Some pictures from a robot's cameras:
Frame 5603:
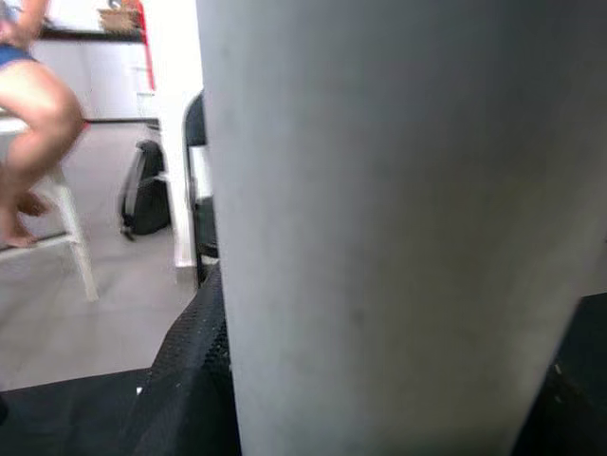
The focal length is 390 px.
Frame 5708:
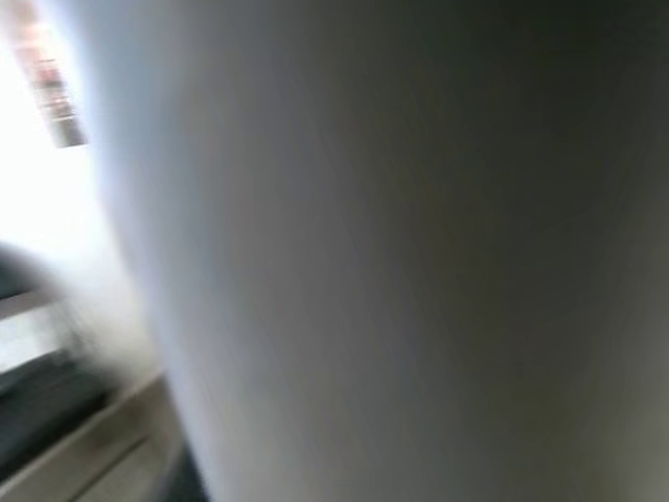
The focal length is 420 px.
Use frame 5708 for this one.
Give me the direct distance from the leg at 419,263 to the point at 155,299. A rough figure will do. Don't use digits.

Five centimetres.

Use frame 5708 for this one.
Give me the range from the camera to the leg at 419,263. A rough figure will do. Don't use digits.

Six centimetres.

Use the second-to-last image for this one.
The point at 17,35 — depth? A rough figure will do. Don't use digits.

Ninety-four centimetres.

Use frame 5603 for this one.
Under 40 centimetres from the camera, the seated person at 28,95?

Nope.

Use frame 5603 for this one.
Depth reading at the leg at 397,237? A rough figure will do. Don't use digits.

Five centimetres.

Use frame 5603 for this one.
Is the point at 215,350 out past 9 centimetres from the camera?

Nope.

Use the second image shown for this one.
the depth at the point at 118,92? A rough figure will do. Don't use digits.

Six centimetres.

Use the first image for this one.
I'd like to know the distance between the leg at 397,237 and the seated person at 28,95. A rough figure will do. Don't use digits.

One hundred five centimetres.

